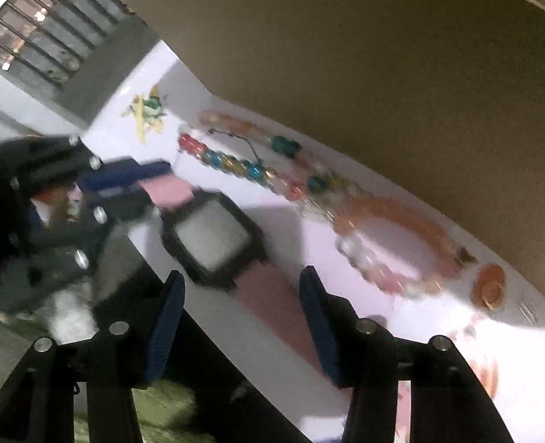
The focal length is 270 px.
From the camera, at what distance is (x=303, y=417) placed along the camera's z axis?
0.423ft

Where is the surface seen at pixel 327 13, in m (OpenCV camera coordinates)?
(0.019, -0.064, 0.065)

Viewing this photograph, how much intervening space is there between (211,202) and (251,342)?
0.09m

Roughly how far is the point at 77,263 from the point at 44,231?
0.108 ft

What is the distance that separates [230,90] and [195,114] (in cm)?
5.3

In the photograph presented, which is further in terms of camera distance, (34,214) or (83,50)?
(83,50)

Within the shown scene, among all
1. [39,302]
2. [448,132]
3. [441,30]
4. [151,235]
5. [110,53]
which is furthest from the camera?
[110,53]

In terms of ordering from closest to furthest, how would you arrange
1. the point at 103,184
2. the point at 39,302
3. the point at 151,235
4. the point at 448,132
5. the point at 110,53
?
the point at 448,132 < the point at 39,302 < the point at 103,184 < the point at 151,235 < the point at 110,53

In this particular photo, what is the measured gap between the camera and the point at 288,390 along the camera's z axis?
0.14 metres

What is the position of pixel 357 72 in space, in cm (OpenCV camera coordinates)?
(3.3, -5.5, 8.7)

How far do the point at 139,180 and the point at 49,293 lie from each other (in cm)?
10.1

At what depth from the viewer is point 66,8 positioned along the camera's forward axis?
1.13 metres

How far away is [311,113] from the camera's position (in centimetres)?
14.2

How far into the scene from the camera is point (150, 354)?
2.70 inches

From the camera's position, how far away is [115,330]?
0.232ft

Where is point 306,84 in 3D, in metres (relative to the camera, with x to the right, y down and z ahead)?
(0.018, -0.065, 0.117)

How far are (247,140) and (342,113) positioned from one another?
0.283 ft

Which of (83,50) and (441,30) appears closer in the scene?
(441,30)

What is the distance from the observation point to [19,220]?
124 mm

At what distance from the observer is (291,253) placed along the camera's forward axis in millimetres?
159

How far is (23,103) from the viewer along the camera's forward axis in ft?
2.10

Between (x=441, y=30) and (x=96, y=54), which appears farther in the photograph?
(x=96, y=54)

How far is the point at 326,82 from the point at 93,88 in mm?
1846
